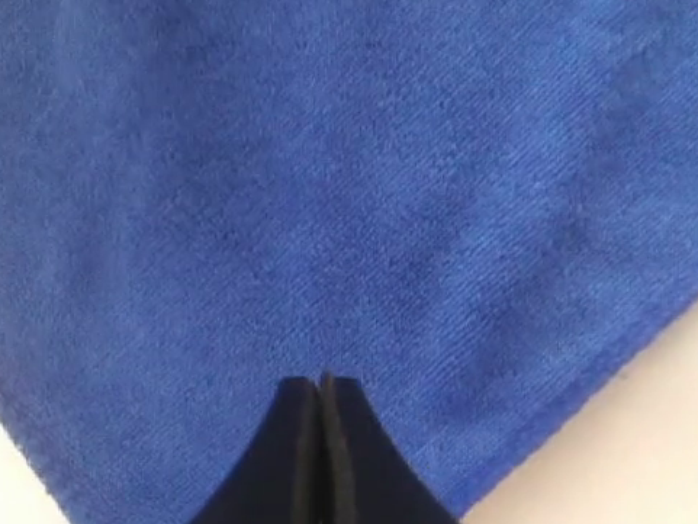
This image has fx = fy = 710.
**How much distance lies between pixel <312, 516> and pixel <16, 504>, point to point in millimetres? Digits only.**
113

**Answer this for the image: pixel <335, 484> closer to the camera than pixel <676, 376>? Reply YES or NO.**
YES

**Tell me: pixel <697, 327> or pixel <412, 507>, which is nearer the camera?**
pixel <412, 507>

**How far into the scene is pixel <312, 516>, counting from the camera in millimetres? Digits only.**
84

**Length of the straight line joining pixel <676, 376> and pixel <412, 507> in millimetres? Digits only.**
107

